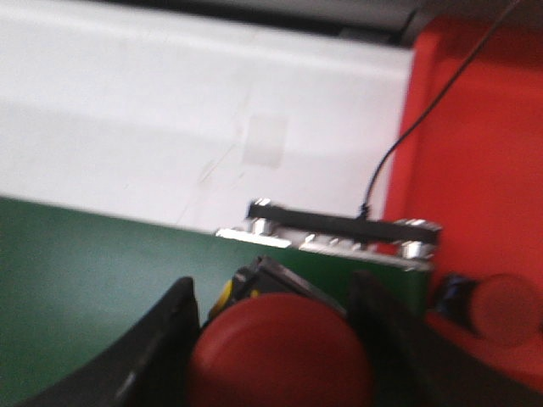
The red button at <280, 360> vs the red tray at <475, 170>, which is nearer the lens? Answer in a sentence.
The red button sits closer.
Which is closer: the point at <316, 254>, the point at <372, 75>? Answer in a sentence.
The point at <316, 254> is nearer.
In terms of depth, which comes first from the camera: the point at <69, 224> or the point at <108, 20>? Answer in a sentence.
The point at <69, 224> is closest.
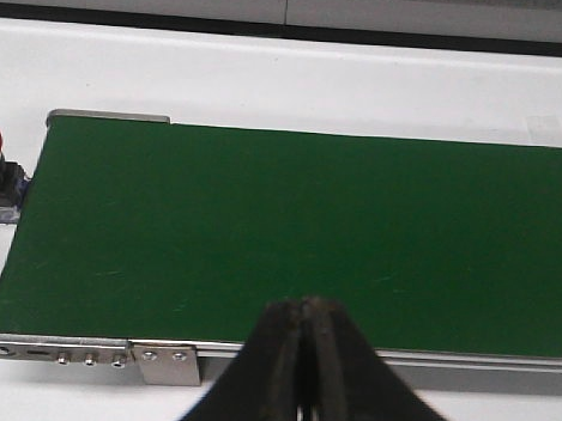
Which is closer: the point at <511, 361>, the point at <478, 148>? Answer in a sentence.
The point at <511, 361> is nearer.
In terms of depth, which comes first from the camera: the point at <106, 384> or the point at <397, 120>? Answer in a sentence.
The point at <106, 384> is closest.
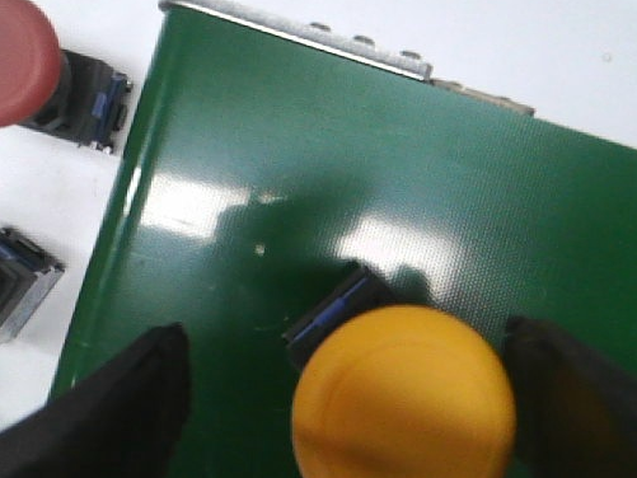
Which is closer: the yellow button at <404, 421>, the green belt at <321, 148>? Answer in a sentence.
The yellow button is nearer.
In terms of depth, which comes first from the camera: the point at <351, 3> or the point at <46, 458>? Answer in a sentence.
The point at <46, 458> is closest.
